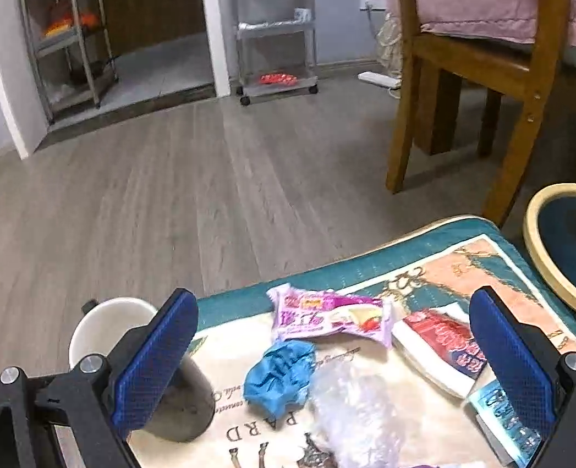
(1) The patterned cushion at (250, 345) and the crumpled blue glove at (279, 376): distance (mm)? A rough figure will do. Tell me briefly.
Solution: Estimated: 64 millimeters.
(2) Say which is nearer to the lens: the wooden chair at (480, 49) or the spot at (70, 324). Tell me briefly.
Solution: The wooden chair at (480, 49), by the look of it.
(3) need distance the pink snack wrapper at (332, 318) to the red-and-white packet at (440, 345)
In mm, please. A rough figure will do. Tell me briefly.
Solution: Approximately 104 millimeters.
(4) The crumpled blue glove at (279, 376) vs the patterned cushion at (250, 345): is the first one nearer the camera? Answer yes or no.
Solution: yes
